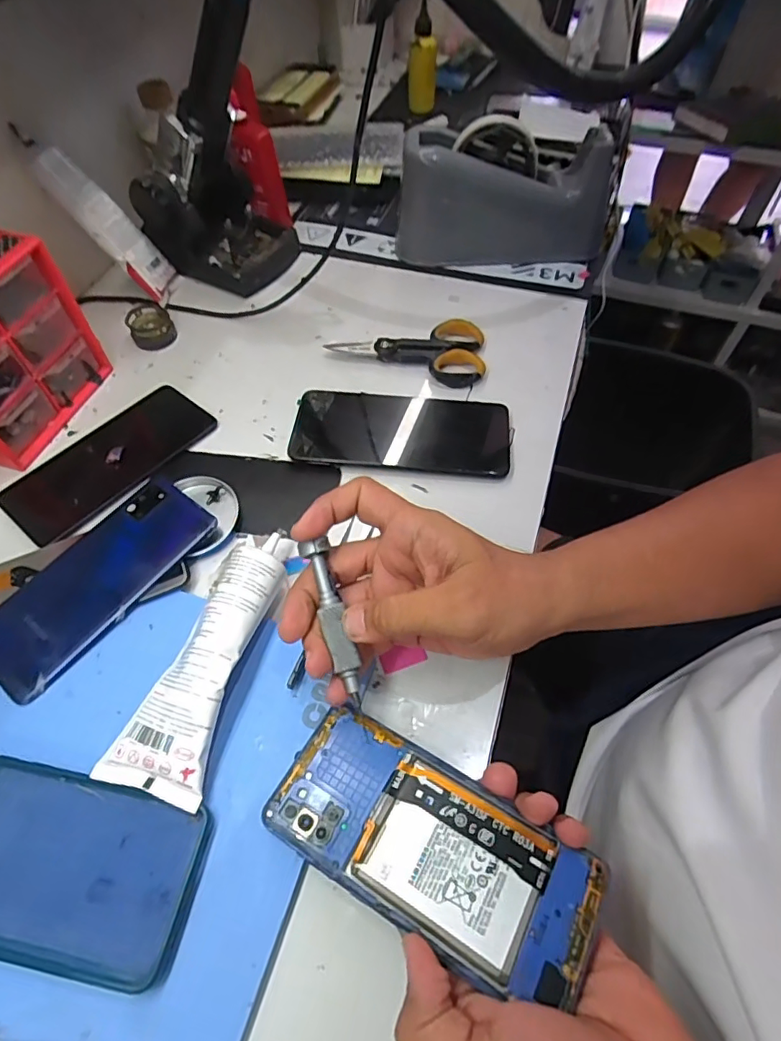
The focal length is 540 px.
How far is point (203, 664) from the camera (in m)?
0.293
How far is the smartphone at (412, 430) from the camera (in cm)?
42.7
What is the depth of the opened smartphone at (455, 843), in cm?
25.9
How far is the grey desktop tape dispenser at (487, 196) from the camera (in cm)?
52.2
